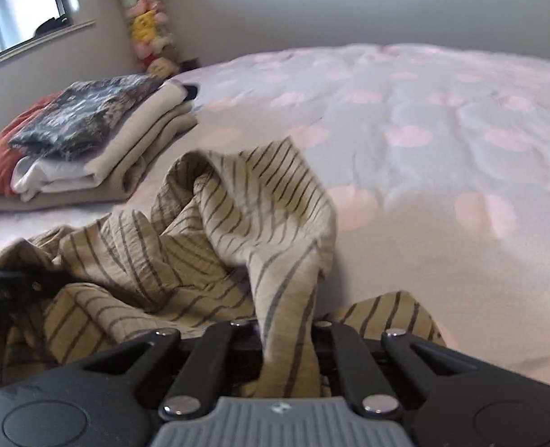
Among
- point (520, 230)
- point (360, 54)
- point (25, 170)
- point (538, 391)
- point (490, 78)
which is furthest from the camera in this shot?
point (360, 54)

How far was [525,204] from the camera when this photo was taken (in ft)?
0.894

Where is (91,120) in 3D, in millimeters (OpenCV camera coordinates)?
(-263, -148, 413)

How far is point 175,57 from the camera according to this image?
1839mm

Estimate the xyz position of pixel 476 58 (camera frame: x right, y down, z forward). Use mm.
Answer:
(549, -459, 720)

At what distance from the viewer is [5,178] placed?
46.4 centimetres

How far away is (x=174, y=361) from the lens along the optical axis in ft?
0.259

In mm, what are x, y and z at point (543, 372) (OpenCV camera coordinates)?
(175, 98, 150)

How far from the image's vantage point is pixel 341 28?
1.499 meters

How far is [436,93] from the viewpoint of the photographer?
537 mm

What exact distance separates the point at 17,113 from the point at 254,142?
1.406 metres

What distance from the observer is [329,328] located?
96mm

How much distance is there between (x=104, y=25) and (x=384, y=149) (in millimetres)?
1860

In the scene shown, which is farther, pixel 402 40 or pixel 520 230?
pixel 402 40

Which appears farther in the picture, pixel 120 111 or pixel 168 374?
pixel 120 111

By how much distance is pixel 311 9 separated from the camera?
4.871 feet

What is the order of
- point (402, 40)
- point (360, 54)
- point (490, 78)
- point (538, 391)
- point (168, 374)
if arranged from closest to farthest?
point (538, 391)
point (168, 374)
point (490, 78)
point (360, 54)
point (402, 40)

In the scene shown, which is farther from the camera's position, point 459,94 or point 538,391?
point 459,94

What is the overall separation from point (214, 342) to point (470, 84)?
2.288ft

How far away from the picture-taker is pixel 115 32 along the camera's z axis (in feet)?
5.106

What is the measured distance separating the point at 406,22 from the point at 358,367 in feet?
5.803

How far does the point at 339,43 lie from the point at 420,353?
1.792 m

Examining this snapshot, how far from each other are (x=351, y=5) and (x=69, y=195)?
158.8 cm
